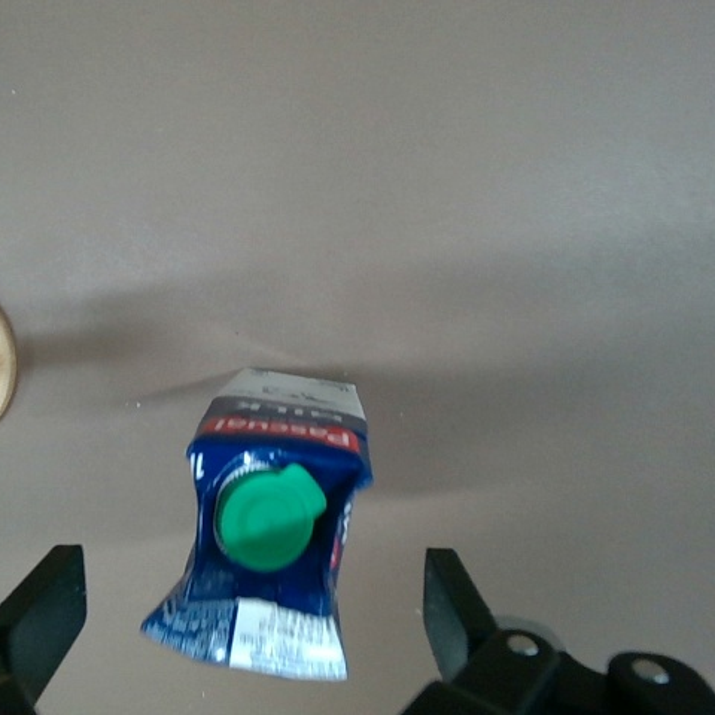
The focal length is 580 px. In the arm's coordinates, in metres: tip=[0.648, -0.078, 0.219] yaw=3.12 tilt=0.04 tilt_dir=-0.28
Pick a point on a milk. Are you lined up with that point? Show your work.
Milk: at (270, 542)
Going straight down, the gripper lands at: (259, 561)
Offset right in the picture ~ 0.004 m
Offset up in the picture ~ 0.006 m
Picture right, in the arm's axes = (cos(yaw), sin(yaw)) = (cos(3.12), sin(3.12)) = (-1.000, 0.022)
Picture up, in the arm's axes = (-sin(yaw), cos(yaw)) = (-0.022, -1.000)
Move = offset right * picture right + offset up * picture up = 0.004 * (-1.000, 0.022) + 0.006 * (-0.022, -1.000) = (-0.004, -0.006) m
Goal = tip + move = (0.648, -0.078) + (-0.004, -0.006) = (0.644, -0.084) m
Length of the move = sqrt((-0.004)**2 + (-0.006)**2) = 0.007 m
Lined up (within 0.02 m)? 0.007 < 0.02, so yes
